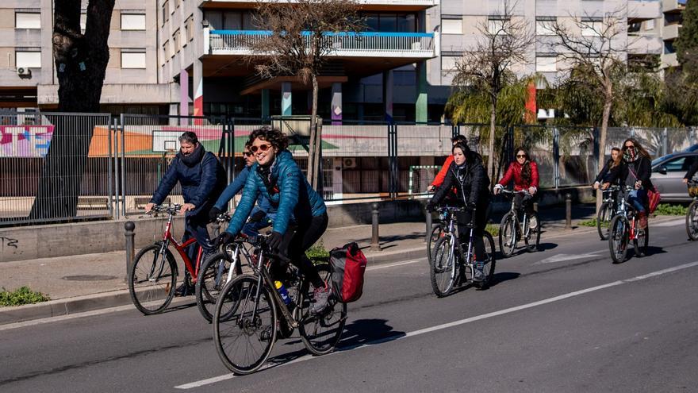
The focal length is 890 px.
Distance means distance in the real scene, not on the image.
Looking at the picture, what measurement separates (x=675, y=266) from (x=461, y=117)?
2174 cm

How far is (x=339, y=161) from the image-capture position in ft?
66.1

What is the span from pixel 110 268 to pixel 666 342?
886 cm

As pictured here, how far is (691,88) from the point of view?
39.5m

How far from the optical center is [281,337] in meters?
7.40

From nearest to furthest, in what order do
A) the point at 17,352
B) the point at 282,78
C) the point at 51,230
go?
the point at 17,352, the point at 51,230, the point at 282,78

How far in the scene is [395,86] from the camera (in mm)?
59000

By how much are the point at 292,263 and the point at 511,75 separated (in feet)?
85.6

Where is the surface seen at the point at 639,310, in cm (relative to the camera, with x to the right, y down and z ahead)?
(316, 123, 966)

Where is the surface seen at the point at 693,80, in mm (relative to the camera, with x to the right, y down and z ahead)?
(16015, -5381, 41250)

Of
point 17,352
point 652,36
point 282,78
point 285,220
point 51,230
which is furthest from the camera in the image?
point 652,36

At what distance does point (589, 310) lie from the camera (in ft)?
32.0

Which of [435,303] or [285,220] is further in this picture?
[435,303]

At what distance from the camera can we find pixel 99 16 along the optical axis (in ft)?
58.0

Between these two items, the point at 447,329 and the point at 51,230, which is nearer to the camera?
the point at 447,329

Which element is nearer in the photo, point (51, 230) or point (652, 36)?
point (51, 230)

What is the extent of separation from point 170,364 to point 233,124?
35.5 feet

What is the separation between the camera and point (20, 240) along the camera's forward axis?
48.8 ft

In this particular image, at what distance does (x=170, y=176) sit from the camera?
10.5 metres

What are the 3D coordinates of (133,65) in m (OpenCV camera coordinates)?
(-15.08, -9.16, 62.16)

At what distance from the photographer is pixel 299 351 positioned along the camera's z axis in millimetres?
7938

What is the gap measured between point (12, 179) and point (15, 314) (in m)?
5.75

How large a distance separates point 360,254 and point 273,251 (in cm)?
89
